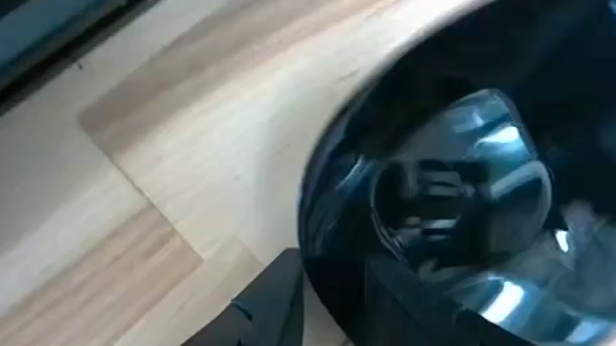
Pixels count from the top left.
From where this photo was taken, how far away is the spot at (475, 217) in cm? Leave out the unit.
10.3
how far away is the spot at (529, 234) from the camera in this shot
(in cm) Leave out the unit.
10.4
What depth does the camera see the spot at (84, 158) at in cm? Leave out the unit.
9.3
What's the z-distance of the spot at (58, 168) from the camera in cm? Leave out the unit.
9.1
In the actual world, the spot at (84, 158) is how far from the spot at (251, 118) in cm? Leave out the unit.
3.8
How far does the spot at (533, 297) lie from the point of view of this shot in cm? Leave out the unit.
10.0
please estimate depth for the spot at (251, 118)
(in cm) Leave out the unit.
10.5
